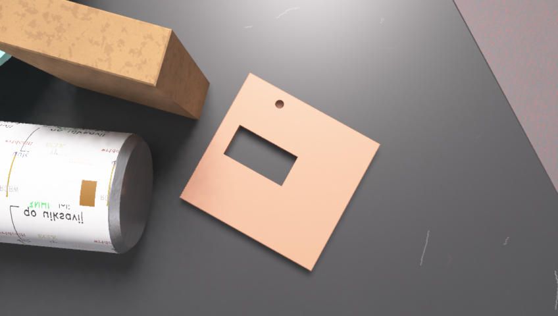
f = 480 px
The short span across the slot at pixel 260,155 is 2.3 centimetres.
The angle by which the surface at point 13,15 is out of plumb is 90°.
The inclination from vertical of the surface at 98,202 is 83°.
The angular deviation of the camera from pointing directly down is 3°.
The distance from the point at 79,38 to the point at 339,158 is 18.1 centimetres.
